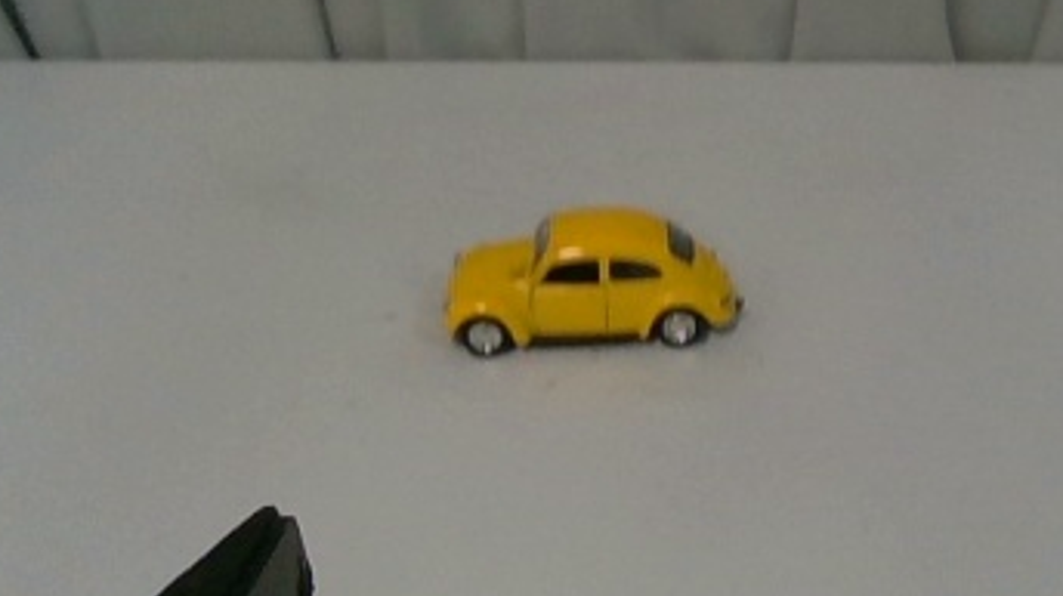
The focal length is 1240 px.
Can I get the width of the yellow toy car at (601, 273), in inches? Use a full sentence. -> The real-world width of the yellow toy car at (601, 273) is close to 1.9 in.
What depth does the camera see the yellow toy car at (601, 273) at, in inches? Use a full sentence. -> Measured from the camera, the yellow toy car at (601, 273) is 18.0 in away.
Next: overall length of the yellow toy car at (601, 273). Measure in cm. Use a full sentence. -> From one end to the other, the yellow toy car at (601, 273) is roughly 10.4 cm.
